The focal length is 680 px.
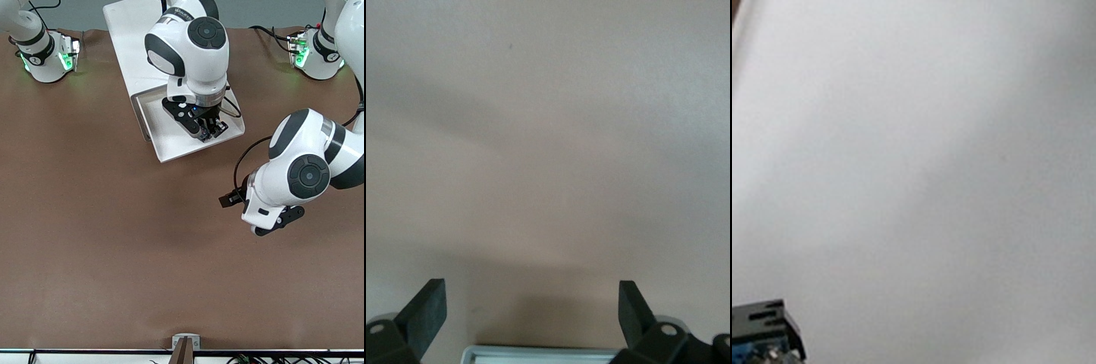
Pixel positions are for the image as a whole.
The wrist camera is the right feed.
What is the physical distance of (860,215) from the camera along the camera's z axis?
171 mm

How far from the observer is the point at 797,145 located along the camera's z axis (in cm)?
16.6

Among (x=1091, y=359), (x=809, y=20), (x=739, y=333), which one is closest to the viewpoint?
(x=739, y=333)

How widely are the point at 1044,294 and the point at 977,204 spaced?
29 mm

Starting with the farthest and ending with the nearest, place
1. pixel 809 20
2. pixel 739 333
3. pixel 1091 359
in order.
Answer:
pixel 1091 359 > pixel 809 20 > pixel 739 333

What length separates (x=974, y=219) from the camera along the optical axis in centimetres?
17.5

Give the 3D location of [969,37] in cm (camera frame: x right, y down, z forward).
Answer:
(1.3, -3.5, 16.9)

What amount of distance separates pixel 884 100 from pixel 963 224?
0.121ft

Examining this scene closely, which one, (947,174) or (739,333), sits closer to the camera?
(739,333)

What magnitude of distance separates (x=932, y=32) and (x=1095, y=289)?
0.250 ft

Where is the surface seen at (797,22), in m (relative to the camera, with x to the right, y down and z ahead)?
(-0.028, -0.039, 0.162)

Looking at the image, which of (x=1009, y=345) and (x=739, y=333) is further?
(x=1009, y=345)

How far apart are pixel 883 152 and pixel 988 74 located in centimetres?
3.2

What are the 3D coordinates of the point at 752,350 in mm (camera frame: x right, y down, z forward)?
(-32, 34, 132)

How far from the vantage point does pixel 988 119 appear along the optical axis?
172 millimetres

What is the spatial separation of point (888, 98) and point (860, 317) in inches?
2.20

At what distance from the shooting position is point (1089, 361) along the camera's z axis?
0.603 ft

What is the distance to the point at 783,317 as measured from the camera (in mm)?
142

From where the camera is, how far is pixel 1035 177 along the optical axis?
0.577ft

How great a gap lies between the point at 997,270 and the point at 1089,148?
38mm

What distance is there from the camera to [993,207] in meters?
0.17

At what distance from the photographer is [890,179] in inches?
6.72
